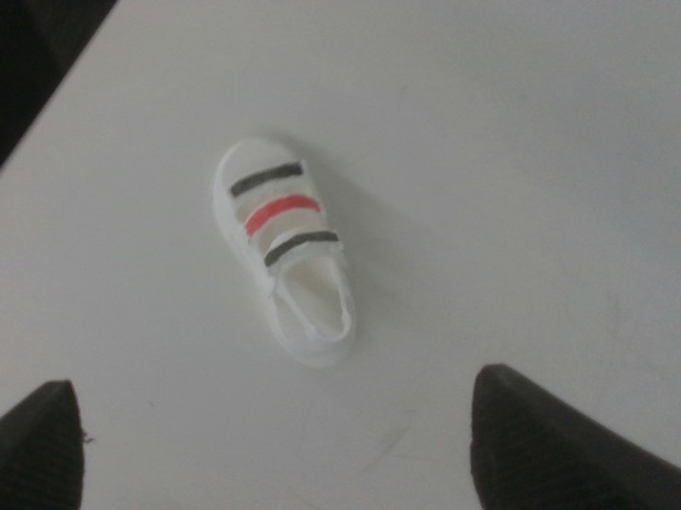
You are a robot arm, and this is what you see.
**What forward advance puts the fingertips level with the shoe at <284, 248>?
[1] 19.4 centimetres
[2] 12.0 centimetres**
1

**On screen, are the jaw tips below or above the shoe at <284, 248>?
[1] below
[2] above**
1

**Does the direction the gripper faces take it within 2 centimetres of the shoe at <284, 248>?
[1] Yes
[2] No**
2

